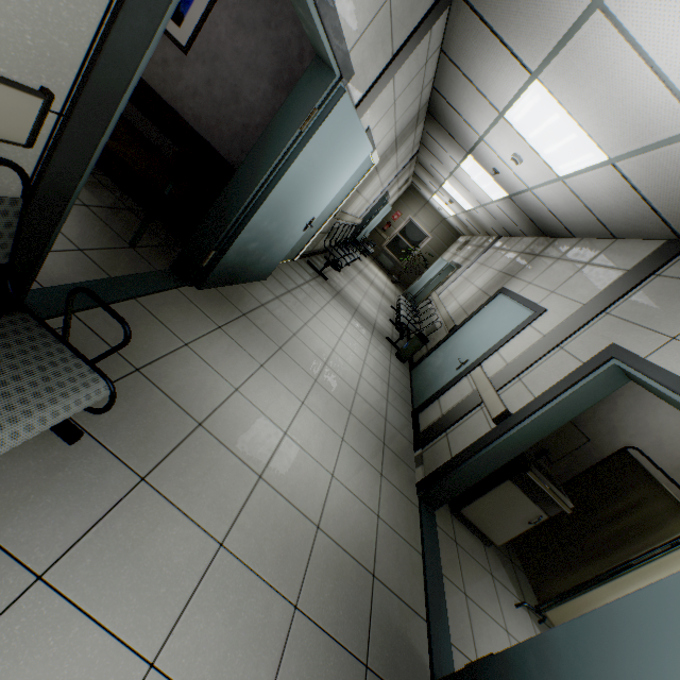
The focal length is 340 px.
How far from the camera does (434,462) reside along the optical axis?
11.8ft

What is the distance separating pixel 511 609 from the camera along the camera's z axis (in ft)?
10.2

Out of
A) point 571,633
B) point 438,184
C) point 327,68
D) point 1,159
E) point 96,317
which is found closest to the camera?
point 1,159

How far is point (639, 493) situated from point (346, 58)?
4415 millimetres

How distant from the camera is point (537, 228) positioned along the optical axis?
5.99m

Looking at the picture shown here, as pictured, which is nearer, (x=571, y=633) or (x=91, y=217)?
(x=571, y=633)

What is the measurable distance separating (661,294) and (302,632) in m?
3.56

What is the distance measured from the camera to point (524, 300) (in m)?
4.73

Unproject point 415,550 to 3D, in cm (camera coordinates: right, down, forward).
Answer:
(61, 170, 274)

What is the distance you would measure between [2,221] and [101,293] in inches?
47.5

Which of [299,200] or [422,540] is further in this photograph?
[299,200]

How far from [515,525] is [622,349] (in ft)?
6.67

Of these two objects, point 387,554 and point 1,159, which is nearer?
point 1,159

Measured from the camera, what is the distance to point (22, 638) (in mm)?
1054

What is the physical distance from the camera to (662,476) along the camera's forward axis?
366 cm

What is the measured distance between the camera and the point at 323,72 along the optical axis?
7.91 feet

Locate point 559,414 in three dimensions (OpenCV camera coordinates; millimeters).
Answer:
(1844, 630, 2857)

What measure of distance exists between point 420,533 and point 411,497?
0.36m

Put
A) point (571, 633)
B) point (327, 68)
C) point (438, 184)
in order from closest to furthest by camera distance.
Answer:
point (571, 633)
point (327, 68)
point (438, 184)

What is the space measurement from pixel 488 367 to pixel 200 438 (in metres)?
3.44

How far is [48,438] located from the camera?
4.86ft

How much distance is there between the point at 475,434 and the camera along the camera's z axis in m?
3.40

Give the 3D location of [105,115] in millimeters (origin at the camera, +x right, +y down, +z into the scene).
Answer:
(-848, -813, 1230)
